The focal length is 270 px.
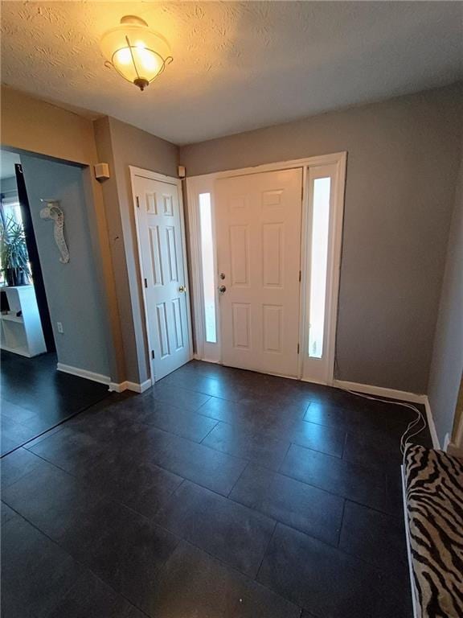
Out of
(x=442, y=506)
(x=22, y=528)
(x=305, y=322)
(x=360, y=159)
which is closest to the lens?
(x=442, y=506)

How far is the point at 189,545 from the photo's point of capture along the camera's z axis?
128 cm

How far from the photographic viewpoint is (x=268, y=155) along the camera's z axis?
8.23 ft

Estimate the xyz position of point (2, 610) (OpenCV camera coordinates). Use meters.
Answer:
(-0.90, 1.18, 1.06)

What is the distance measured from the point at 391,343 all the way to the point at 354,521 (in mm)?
1451

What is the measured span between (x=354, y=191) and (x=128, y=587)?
281cm

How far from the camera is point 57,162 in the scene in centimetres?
222

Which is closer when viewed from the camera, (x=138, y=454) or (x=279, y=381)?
(x=138, y=454)

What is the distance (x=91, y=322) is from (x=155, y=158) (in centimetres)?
174

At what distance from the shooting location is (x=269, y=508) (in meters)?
1.45

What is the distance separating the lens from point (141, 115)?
2146 mm

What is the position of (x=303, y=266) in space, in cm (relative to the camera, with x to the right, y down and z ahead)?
(68, -40, 256)

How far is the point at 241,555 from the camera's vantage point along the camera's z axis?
1231 millimetres

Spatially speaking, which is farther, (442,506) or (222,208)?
(222,208)

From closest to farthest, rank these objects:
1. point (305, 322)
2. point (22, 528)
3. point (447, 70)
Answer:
point (22, 528) → point (447, 70) → point (305, 322)

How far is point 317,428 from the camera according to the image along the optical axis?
207cm

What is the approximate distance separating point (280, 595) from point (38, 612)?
95 centimetres

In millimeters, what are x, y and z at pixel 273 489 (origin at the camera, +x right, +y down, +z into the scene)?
(244, 1042, 1562)

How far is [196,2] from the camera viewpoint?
1138mm

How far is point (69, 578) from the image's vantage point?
45.9 inches

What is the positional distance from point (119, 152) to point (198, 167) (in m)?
0.86

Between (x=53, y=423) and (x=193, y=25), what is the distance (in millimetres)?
2788

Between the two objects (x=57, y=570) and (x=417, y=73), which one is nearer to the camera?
(x=57, y=570)
